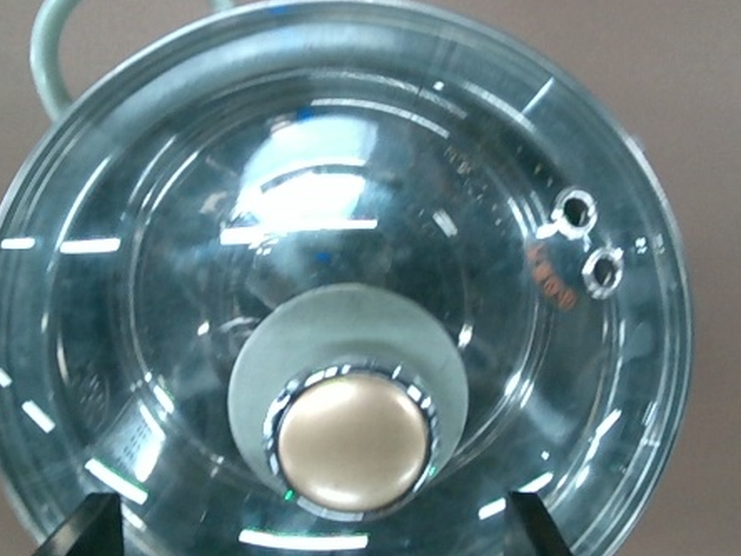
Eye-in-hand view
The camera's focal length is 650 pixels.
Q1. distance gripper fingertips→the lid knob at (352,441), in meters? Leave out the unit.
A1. 0.019

